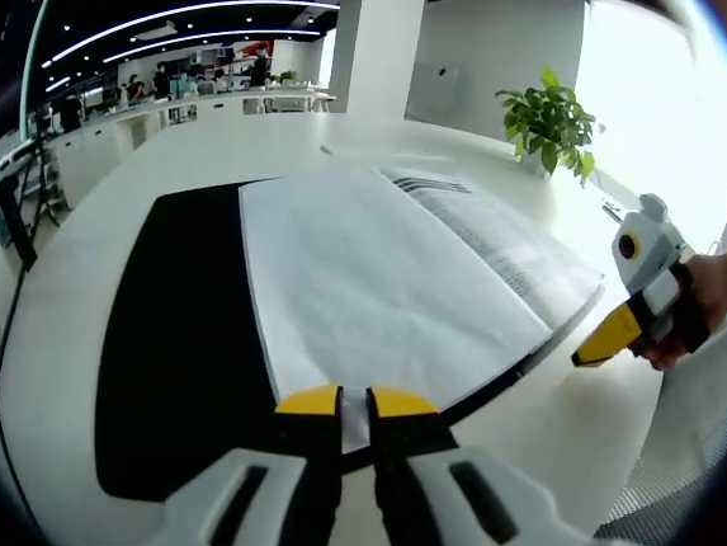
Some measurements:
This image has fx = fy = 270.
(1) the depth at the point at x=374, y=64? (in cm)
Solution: 216.1 centimeters.
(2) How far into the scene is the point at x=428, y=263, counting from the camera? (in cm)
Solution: 20.8 centimeters.
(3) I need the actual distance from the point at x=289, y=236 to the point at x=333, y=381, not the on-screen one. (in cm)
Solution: 13.3 centimeters.
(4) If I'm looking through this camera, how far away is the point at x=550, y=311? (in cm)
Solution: 18.1 centimeters.
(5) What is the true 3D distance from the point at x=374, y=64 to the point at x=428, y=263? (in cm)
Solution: 291.1 centimeters.
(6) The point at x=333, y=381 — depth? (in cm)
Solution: 12.7 centimeters.
